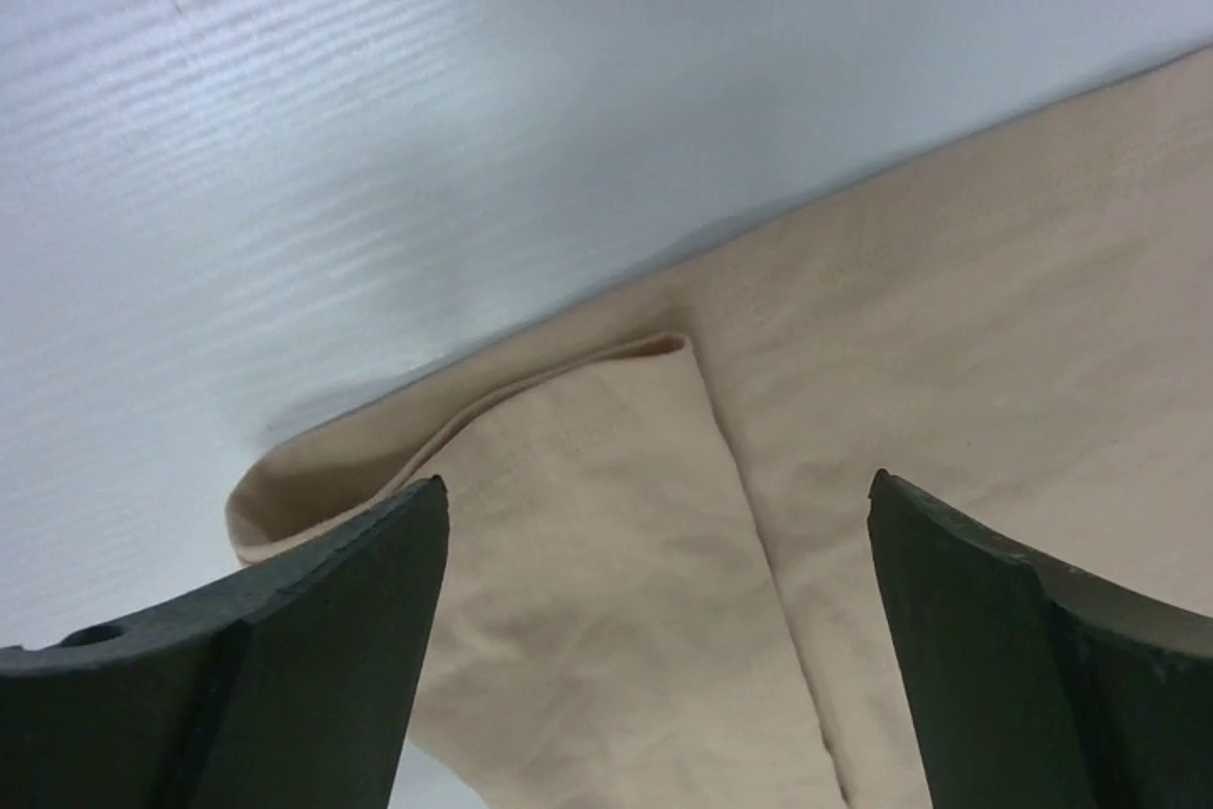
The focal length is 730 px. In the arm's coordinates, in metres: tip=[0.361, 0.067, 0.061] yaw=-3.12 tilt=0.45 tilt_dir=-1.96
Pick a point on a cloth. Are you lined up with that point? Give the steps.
Cloth: pixel (1052, 324)
Going straight down, the gripper lands at: (625, 396)
Offset right in the image ~ 0.120 m
Offset up in the image ~ 0.012 m
Image right, in the arm's axes = (cos(yaw), sin(yaw)) = (cos(-3.12), sin(-3.12)) = (-1.000, -0.022)
Image up, in the arm's axes = (-sin(yaw), cos(yaw)) = (0.022, -1.000)
Move = offset right * image right + offset up * image up = 0.120 * (-1.000, -0.022) + 0.012 * (0.022, -1.000) = (-0.120, -0.015) m
New position = tip + move = (0.361, 0.067) + (-0.120, -0.015) = (0.241, 0.052) m
Length of the move = sqrt((-0.120)**2 + (-0.015)**2) = 0.121 m
Lined up (within 0.02 m)? 0.121 >= 0.02, so no
